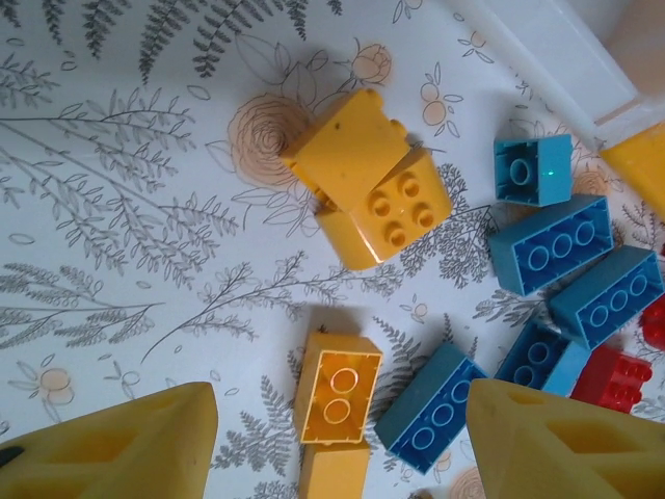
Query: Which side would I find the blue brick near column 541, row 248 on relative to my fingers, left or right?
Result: Right.
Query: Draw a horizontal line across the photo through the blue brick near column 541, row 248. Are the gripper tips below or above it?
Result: Below.
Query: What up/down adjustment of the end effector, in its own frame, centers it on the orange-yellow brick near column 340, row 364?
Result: 5.8 centimetres down.
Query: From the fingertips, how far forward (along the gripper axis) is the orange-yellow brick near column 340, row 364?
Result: 7.7 centimetres.
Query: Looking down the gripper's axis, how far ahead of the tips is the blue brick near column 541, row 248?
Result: 12.1 centimetres.
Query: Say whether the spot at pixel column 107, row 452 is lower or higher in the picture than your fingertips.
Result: Lower.
